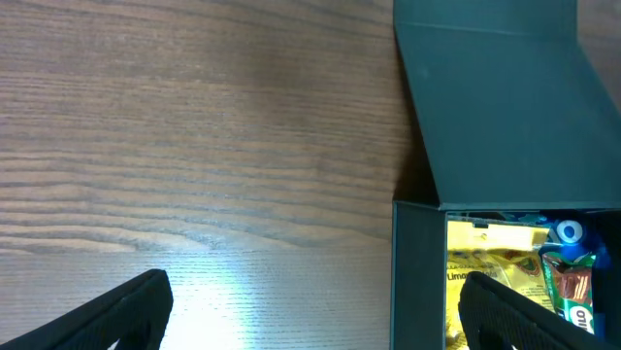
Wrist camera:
container wall pixel ... (417, 272)
the spot at (398, 18) vs the spot at (529, 326) nearer camera ... spot at (529, 326)
